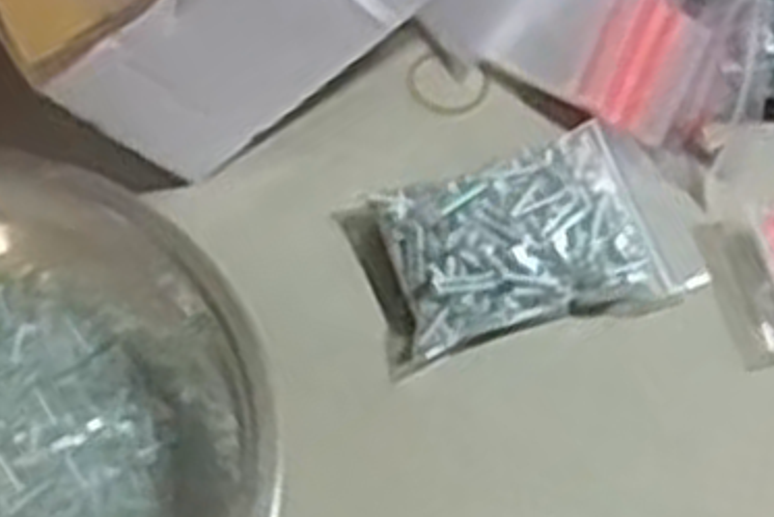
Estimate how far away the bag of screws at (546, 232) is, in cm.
63.4
